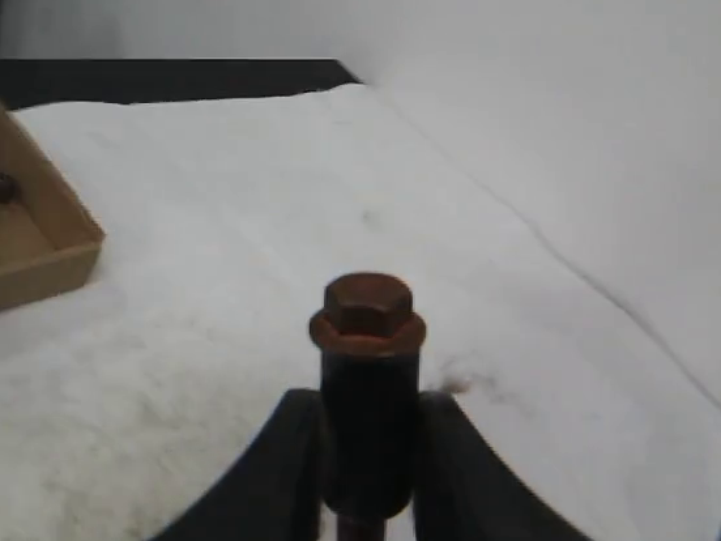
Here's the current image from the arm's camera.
Prompt: The point at (431, 318) and the point at (331, 25): which one is nearer to the camera?
Response: The point at (431, 318)

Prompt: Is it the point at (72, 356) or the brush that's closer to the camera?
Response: I can't find the brush in this picture.

Prompt: How much distance separates the camera from the point at (374, 20)?
Response: 79.1 cm

